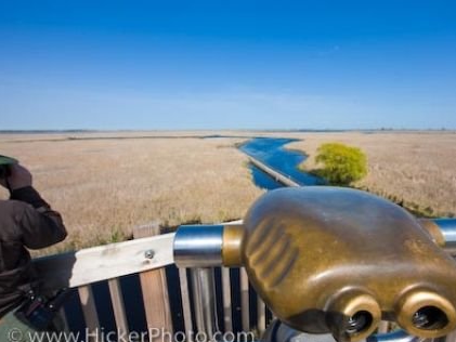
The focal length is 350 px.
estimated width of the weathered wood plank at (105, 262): 120mm
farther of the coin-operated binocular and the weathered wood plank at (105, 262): the weathered wood plank
